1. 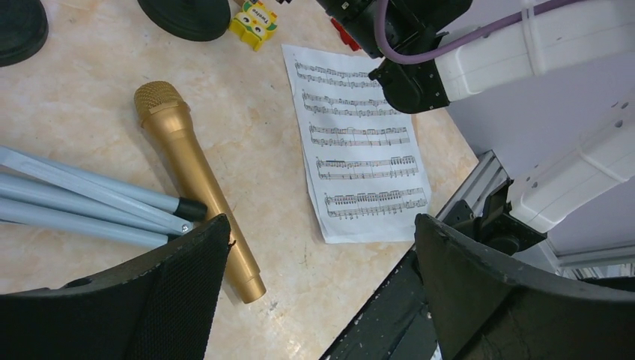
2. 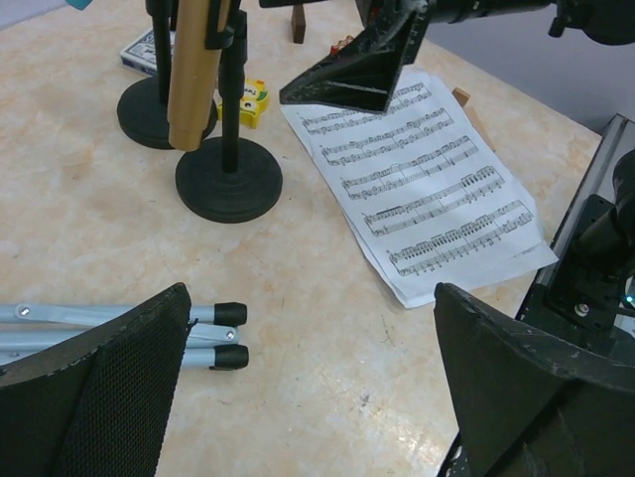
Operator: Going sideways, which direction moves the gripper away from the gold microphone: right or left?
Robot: right
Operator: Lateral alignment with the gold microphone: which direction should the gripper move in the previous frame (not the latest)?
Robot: left
